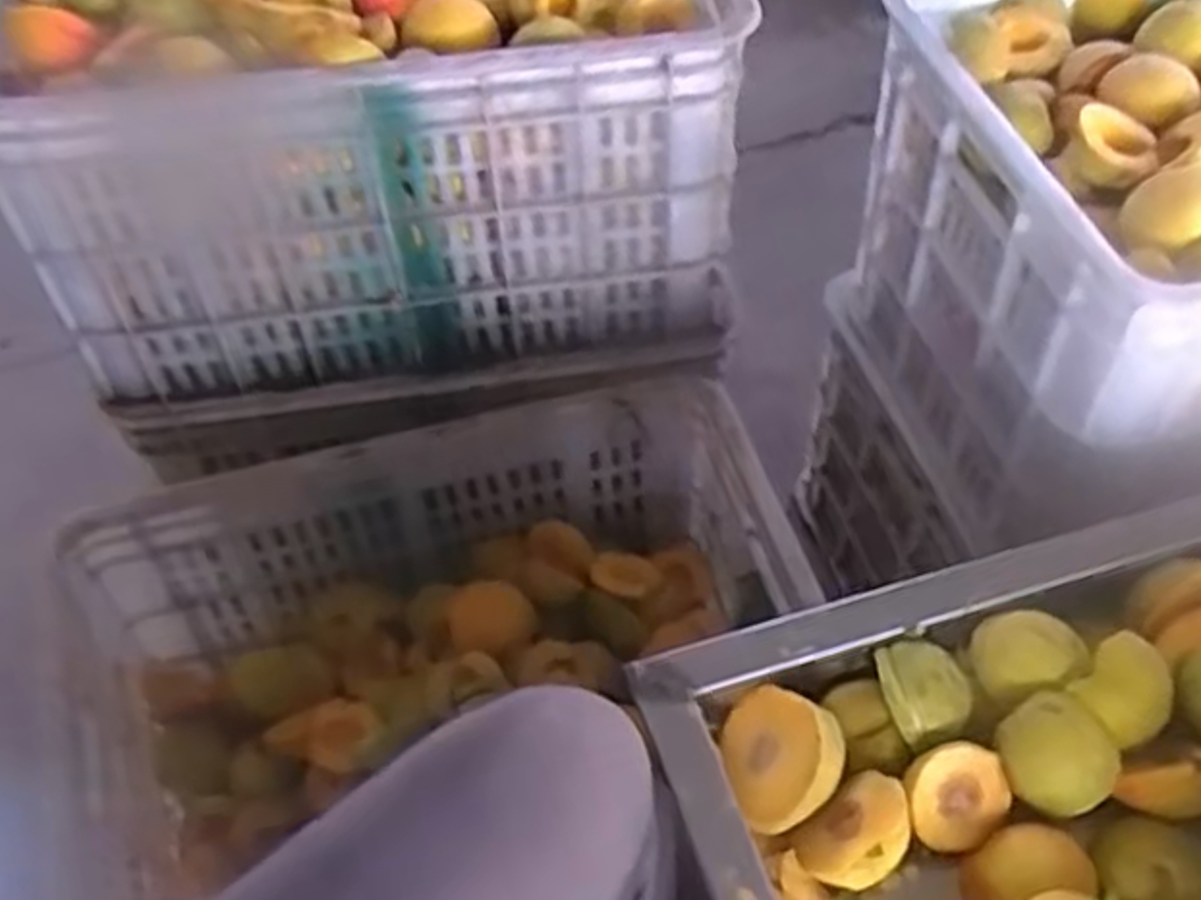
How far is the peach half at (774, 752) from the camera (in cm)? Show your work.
Edge pixels: (772, 684), (772, 838)
True size ≈ 7.8 cm
Size in the image = 838 - 684 = 154 px
Focal length ≈ 1190 px
Distance = focal length · true size / size in the image = 1190 · 7.8 / 154 = 60.3 cm
